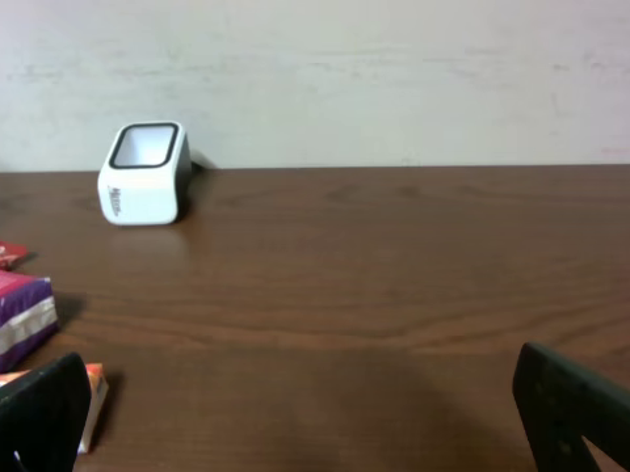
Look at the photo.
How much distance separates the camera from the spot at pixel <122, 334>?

33.2cm.

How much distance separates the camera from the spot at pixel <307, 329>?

33.5cm.

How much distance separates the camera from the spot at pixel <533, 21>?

49.8cm.

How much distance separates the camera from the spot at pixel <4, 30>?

52.0cm.

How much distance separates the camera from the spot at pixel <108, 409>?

27.4cm.

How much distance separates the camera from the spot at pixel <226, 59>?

53.1cm.

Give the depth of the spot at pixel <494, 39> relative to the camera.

51.0cm.

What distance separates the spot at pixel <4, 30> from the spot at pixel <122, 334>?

46.2cm.

